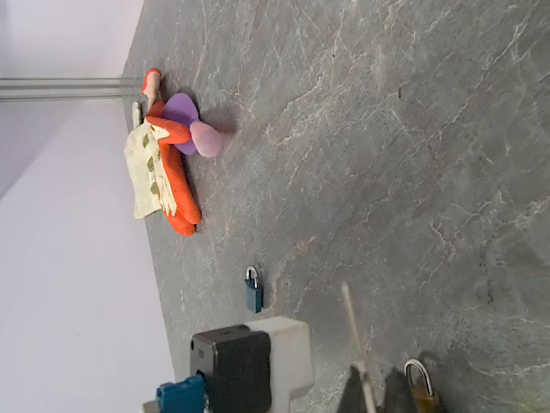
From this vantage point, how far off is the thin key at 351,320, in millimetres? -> About 315 mm from the camera.
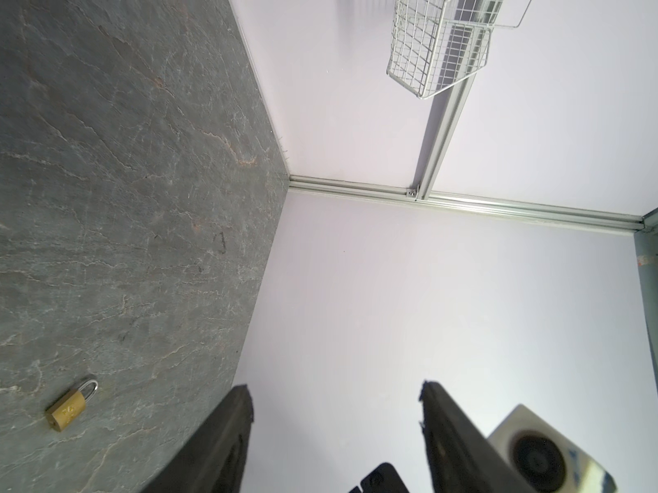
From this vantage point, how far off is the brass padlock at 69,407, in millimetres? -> About 262 mm from the camera.
